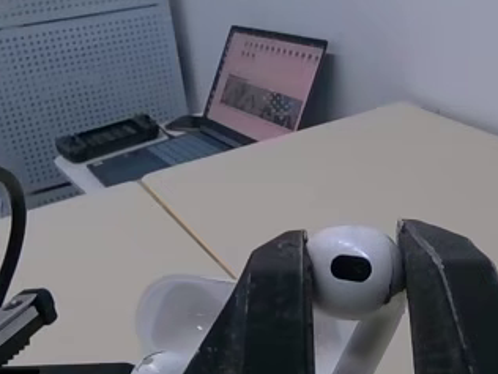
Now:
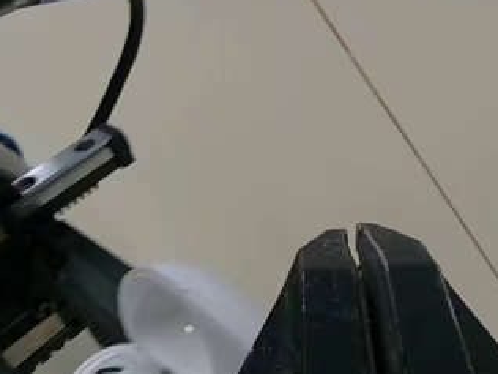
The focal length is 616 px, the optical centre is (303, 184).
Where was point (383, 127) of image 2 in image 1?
hidden
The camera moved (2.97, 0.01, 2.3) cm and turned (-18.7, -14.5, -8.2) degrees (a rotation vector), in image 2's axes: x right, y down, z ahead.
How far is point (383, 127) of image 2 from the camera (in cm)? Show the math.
Match in image 1: hidden, so can't triangulate
Depth ≈ 43.3 cm
